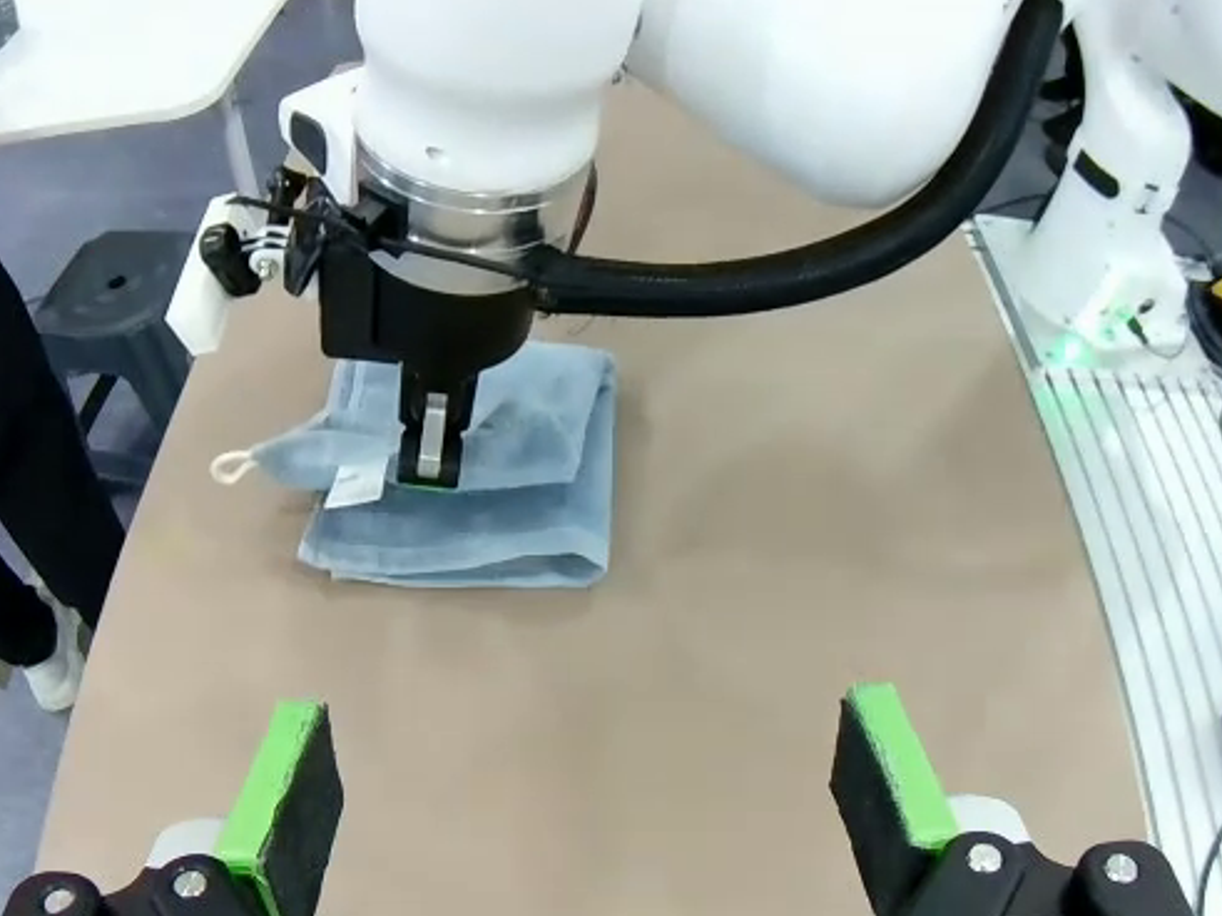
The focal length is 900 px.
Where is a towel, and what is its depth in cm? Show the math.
Pixel: (523, 521)
Edges: (215, 465), (611, 465)
Size in the image = 611 - 215 = 396 px
True size ≈ 24.8 cm
Distance from the camera = focal length × true size / size in the image = 900 × 24.8 / 396 = 56.4 cm
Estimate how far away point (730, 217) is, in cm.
71.1
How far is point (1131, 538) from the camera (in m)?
0.696
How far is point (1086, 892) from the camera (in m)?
0.084
